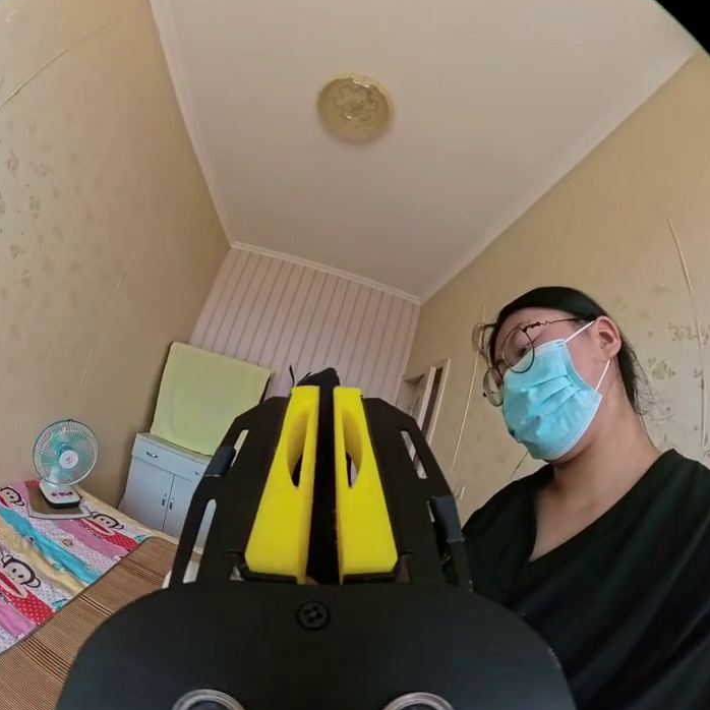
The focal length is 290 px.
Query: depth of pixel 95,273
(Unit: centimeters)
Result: 137.7 cm
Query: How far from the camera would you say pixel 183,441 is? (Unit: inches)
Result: 95.4 in
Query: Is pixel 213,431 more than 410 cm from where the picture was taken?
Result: No
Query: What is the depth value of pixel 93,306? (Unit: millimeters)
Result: 1424 mm
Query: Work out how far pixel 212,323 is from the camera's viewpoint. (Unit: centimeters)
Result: 322.3 cm
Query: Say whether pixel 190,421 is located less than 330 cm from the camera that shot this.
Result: Yes
